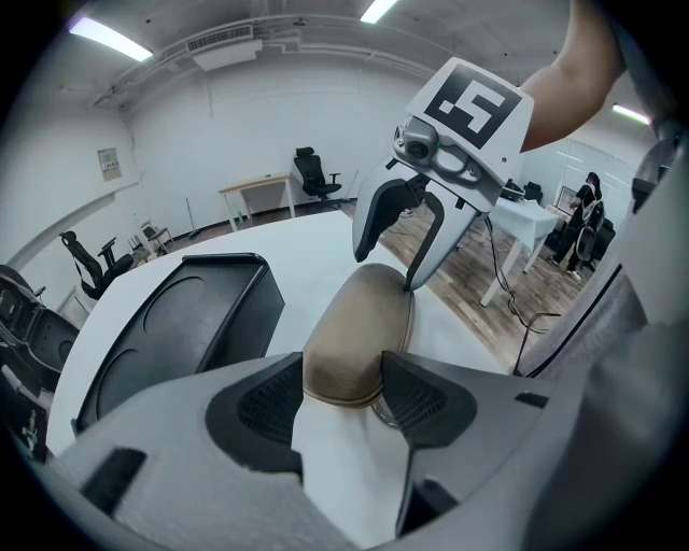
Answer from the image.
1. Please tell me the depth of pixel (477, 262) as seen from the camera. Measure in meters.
around 1.548 m
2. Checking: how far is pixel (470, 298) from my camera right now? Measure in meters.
around 1.165 m
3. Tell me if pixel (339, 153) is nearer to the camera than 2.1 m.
no
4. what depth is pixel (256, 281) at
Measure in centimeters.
around 14.6 cm
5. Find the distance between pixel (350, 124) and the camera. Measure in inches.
around 93.8 in
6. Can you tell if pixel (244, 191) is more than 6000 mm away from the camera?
no
